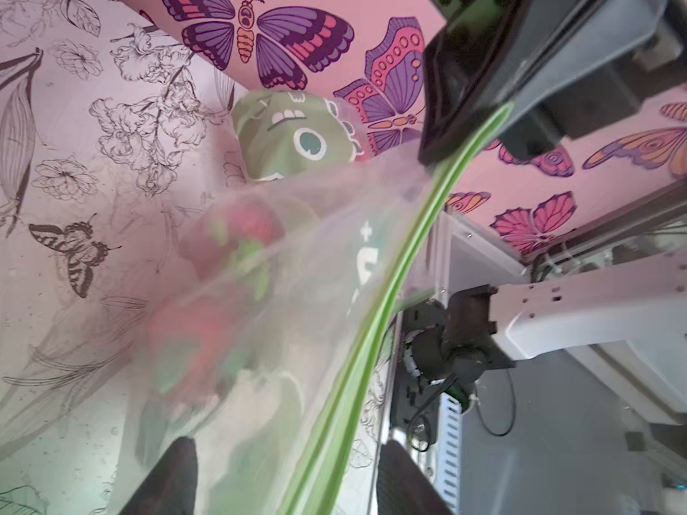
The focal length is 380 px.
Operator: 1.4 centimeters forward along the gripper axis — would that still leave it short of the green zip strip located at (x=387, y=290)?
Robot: yes
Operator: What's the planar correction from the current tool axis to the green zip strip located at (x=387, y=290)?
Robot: 2.9 centimeters right; 2.5 centimeters up
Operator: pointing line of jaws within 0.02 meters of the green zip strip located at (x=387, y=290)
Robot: no
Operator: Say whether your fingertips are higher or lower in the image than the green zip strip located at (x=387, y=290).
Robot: lower
